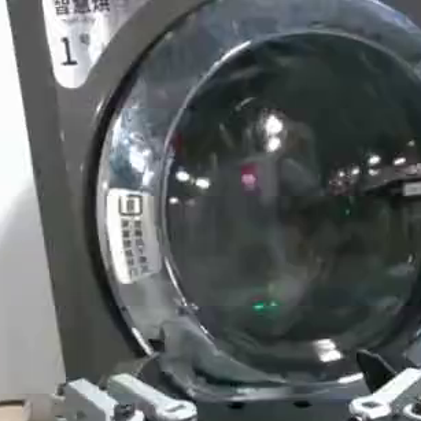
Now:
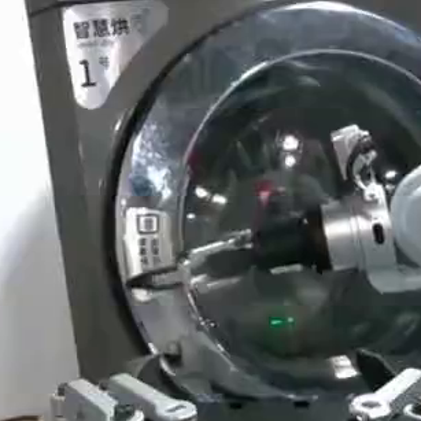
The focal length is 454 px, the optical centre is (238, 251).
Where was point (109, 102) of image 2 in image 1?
[90, 81]
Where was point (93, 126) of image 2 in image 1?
[74, 106]
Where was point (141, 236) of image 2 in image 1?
[124, 218]
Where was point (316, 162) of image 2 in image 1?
[300, 145]
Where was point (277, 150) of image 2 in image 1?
[261, 132]
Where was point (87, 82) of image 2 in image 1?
[67, 61]
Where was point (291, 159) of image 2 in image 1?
[275, 142]
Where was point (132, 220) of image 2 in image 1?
[114, 201]
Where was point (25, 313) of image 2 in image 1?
[9, 297]
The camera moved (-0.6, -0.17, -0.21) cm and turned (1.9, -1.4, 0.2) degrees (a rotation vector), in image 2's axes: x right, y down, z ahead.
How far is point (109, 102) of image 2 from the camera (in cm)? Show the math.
Match in image 1: (90, 81)
Lens distortion: small
With the camera's turn undone = (90, 81) rotated by (-1.9, 1.4, -0.2) degrees = (103, 100)
Parallax in x = 103 − 109 = -6 px, too small to triangulate
Depth ≈ 52.9 cm
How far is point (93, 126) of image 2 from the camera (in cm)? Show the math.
Match in image 1: (74, 106)
Lens distortion: small
With the camera's turn undone = (74, 106) rotated by (-1.9, 1.4, -0.2) degrees = (88, 124)
Parallax in x = 88 − 93 = -5 px, too small to triangulate
Depth ≈ 53.0 cm
